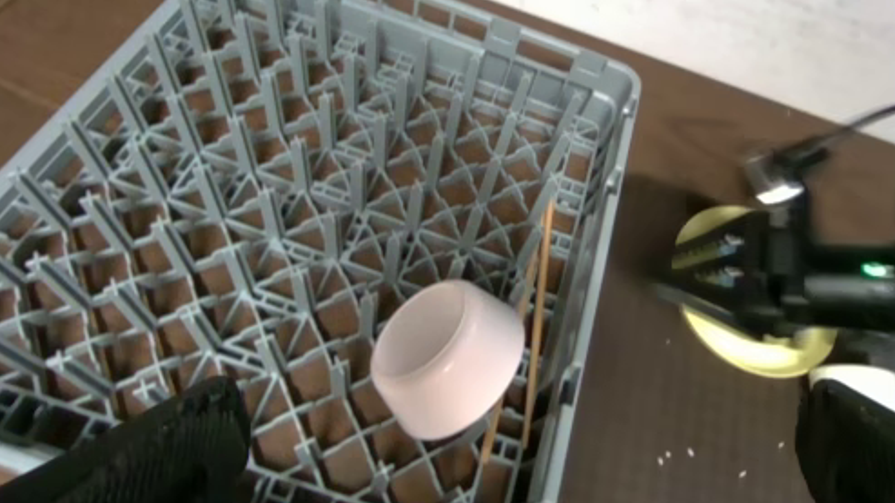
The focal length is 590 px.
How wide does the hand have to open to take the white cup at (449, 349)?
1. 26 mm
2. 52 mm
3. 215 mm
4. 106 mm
4
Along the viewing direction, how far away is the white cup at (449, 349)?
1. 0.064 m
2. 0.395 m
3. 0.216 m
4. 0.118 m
2
